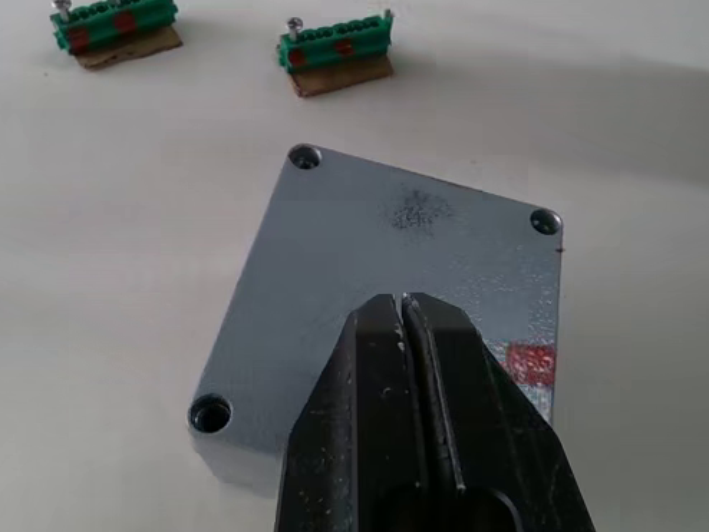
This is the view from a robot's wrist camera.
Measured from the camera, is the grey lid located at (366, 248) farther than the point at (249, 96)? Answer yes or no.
No
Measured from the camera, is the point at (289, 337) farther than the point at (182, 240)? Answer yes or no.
No
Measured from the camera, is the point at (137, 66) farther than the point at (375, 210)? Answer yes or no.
Yes
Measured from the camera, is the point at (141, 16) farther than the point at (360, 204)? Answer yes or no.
Yes
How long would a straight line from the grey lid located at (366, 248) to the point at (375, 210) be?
1.2 cm
